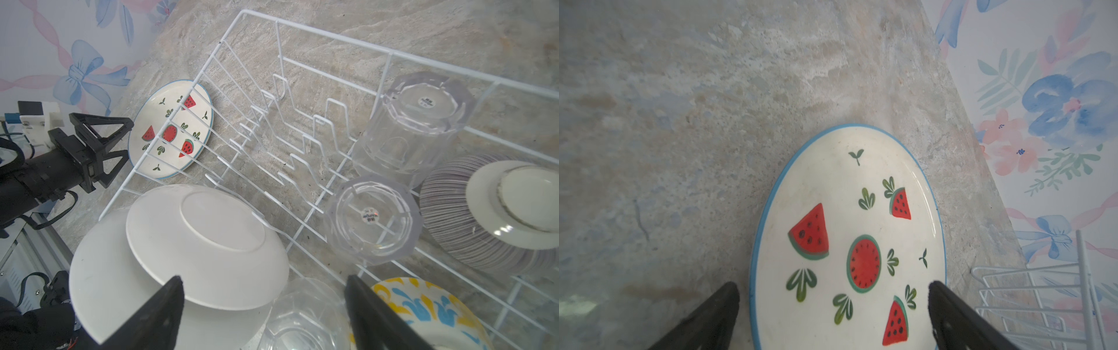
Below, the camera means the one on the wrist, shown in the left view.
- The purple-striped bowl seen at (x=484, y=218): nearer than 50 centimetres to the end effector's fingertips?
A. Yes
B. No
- A
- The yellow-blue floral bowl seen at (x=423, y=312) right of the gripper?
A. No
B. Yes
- B
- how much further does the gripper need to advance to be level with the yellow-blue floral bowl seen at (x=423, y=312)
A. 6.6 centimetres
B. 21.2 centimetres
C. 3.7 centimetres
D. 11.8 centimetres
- C
